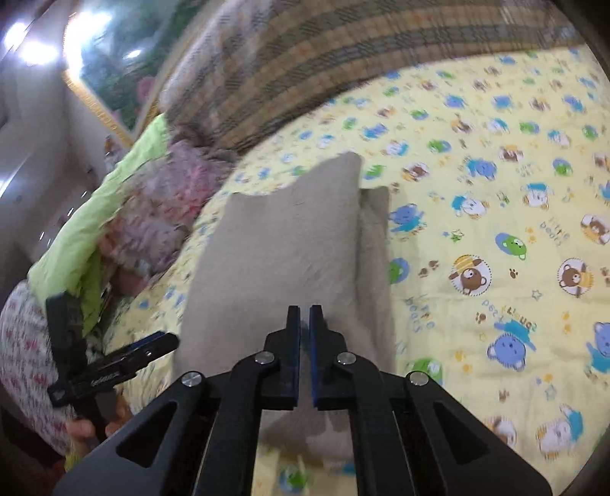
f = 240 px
Question: is the point at (162, 79) behind the point at (133, 332) depth-wise
Answer: Yes.

Question: please estimate depth for the point at (492, 170)
Answer: Its depth is about 6.3in.

Question: Judge whether the point at (116, 214) lies more than 7in away from the camera.
Answer: Yes.

Question: Is the point at (265, 374) located more distant from the camera compared to the point at (220, 418)?
Answer: Yes.

Question: How far is the point at (220, 418) located from the point at (265, 374)?
Answer: Around 1.0in.

Question: Give the depth of the point at (353, 219) relative to the camera.
Answer: It's roughly 6.5in from the lens.

